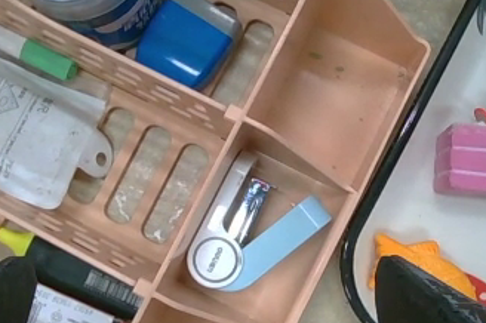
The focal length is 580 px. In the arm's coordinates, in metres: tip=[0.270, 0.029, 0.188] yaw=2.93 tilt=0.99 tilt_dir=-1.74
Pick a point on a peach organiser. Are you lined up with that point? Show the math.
Peach organiser: pixel (310, 94)
Spot straight below the gripper: (229, 266)
Gap right in the image ≈ 0.043 m
Gap up in the image ≈ 0.095 m
Image right, in the arm's axes = (cos(yaw), sin(yaw)) = (cos(2.93), sin(2.93)) = (-0.978, 0.210)
Image up, in the arm's axes = (-sin(yaw), cos(yaw)) = (-0.210, -0.978)
Move = gap right × image right + gap up × image up = 0.043 × (-0.978, 0.210) + 0.095 × (-0.210, -0.978) = (-0.062, -0.084) m
New position = tip + move = (0.270, 0.029) + (-0.062, -0.084) = (0.208, -0.055) m
Distance to move = √((-0.062)² + (-0.084)²) = 0.104 m
Lined up (within 0.02 m)? 0.104 ≥ 0.02, so no
